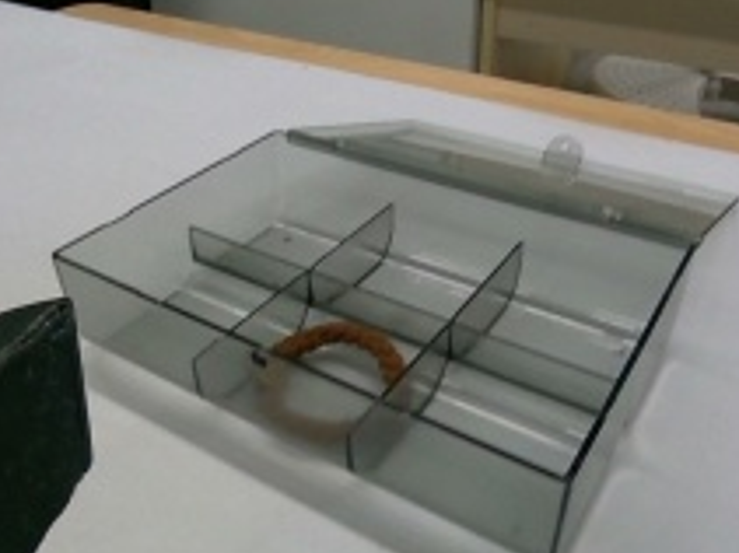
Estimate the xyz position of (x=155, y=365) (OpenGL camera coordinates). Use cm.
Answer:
(-7.2, -3.0, -25.8)

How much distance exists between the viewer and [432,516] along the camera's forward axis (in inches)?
8.58

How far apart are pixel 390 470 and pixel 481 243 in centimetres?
12.3

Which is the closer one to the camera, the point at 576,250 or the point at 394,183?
the point at 576,250

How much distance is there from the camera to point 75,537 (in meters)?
0.214

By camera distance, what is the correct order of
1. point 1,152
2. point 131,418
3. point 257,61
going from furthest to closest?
point 257,61, point 1,152, point 131,418

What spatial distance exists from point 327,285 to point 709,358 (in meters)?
0.141

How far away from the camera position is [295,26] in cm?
176.0

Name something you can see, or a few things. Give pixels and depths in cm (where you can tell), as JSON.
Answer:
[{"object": "box", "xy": [390, 327], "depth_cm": 27.4}, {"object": "brown braided ring", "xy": [334, 372]}]

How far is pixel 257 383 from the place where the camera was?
0.731 ft

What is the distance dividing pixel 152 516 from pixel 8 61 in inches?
18.07

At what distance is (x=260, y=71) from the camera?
0.531 meters

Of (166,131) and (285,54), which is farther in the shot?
(285,54)

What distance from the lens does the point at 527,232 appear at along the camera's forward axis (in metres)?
0.292

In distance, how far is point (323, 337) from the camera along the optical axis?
0.272 m

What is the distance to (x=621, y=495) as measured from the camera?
0.223 meters

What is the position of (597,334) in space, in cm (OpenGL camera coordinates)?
(8.4, -2.1, -28.2)

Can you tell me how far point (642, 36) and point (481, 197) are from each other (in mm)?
1289
